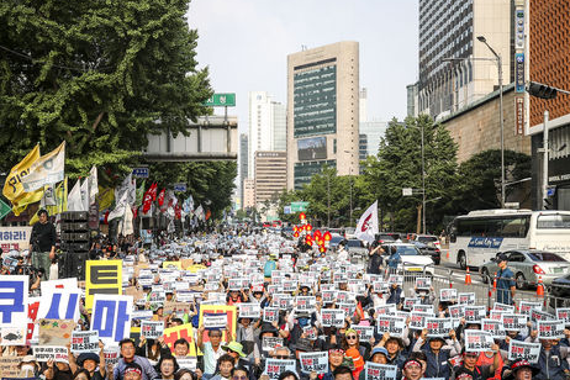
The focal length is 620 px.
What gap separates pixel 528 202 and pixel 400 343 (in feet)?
186

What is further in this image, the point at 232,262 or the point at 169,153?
the point at 169,153

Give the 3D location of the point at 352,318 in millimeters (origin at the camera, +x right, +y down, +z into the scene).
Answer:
(1328, 2565, 12341)

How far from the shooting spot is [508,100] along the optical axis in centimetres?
6800

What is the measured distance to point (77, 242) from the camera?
16.5 meters

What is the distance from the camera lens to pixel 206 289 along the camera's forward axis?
53.1 feet

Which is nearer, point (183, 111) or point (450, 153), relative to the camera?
point (183, 111)

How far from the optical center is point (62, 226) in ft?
54.7

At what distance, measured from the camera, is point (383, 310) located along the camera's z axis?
11.5m

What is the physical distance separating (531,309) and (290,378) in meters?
6.81

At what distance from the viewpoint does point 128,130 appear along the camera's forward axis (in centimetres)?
3044

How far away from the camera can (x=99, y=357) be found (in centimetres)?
868

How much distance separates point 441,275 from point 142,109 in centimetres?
1691

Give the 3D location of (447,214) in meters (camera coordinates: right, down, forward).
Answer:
(17.09, 2.60, 66.89)

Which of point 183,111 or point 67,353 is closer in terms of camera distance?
point 67,353

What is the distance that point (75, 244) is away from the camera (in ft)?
54.2

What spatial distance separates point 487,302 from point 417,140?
158 feet

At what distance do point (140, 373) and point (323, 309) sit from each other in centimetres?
485

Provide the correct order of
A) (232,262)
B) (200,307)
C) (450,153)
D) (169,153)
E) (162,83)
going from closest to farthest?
(200,307)
(232,262)
(162,83)
(169,153)
(450,153)

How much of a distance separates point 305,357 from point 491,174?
5585cm

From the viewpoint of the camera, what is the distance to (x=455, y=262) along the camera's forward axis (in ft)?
120

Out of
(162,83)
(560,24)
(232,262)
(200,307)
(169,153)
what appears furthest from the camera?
(560,24)

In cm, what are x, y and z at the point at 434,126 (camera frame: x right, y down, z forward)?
(1538, -650, 6559)
